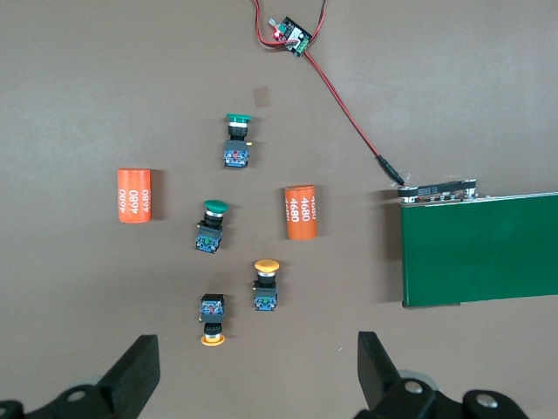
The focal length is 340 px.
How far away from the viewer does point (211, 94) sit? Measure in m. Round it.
0.52
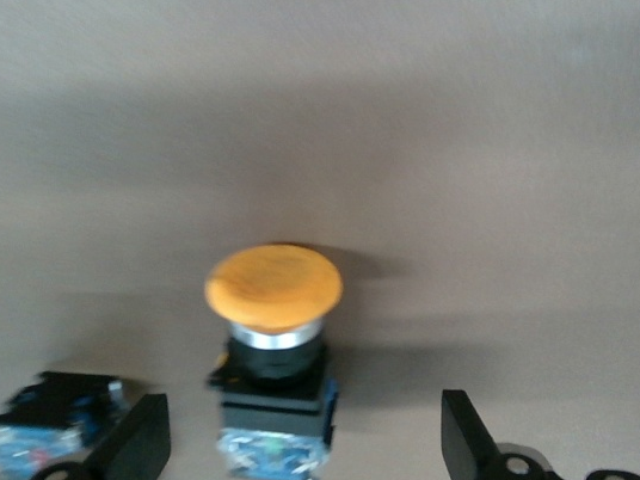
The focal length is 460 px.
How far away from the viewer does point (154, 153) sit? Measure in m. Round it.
0.15
